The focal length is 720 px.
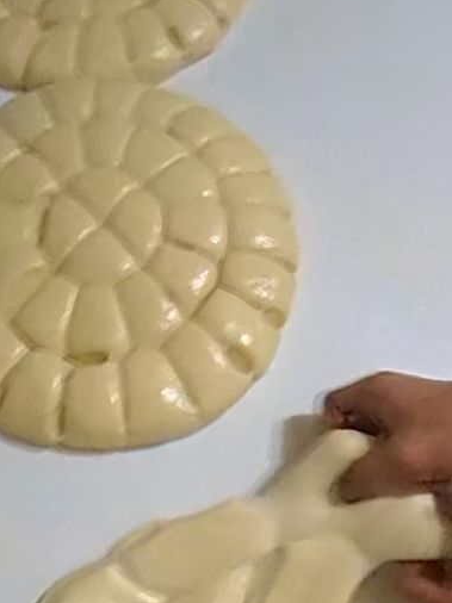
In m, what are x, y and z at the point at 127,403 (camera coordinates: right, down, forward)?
(-0.074, 0.076, 0.534)

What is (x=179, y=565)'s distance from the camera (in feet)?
1.63

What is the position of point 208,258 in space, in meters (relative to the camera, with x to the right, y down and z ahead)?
(-0.014, -0.035, 0.574)

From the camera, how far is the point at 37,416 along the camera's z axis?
1.721 ft

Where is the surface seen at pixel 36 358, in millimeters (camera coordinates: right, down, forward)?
(-143, 43, 541)

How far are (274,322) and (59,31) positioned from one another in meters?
0.35

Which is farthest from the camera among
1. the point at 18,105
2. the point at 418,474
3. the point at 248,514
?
the point at 18,105

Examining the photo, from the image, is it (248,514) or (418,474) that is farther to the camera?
(248,514)

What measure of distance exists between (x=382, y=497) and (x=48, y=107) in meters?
0.43

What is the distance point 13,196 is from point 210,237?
6.66 inches

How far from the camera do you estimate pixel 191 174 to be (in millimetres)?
608

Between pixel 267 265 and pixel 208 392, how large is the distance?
0.388 ft

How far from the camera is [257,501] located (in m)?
0.51

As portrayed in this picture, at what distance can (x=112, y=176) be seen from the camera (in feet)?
1.95

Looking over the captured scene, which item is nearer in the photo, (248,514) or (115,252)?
(248,514)

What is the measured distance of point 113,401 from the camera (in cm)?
53.2

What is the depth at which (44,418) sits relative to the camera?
1.723 feet

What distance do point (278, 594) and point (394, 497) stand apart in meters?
0.10

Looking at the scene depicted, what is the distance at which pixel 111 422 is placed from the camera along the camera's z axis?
530mm

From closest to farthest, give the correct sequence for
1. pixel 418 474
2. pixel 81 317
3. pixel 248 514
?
pixel 418 474 < pixel 248 514 < pixel 81 317

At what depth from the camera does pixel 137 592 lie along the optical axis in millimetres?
485

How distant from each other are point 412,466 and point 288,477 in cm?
9.5
